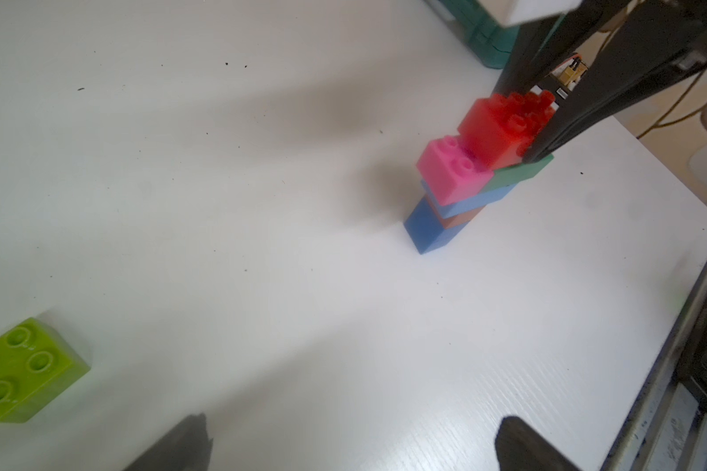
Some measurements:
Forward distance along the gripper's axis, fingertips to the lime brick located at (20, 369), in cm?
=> 3.8 cm more.
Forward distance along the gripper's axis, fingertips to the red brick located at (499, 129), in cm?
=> 11.2 cm more.
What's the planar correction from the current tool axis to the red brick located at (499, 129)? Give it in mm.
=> Move 79 mm to the right and 76 mm up.
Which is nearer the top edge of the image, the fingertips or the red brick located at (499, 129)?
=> The red brick located at (499, 129) is nearer the top of the image than the fingertips.
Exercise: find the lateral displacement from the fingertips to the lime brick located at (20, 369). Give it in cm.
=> Maybe 15.3 cm to the left.
